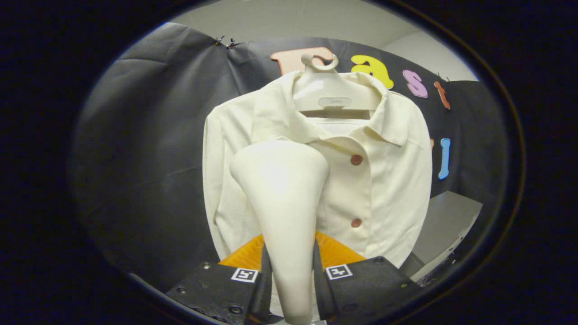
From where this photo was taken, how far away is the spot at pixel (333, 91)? 17.7 centimetres.
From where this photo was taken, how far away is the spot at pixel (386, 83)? 46.3 centimetres.
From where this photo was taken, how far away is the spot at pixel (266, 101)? 17.4 centimetres.
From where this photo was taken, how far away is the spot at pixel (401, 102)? 17.7 centimetres.
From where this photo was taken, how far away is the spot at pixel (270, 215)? 9.8 centimetres.
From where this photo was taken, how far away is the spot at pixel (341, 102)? 17.7 centimetres.
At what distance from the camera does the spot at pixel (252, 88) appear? 51.3 centimetres.
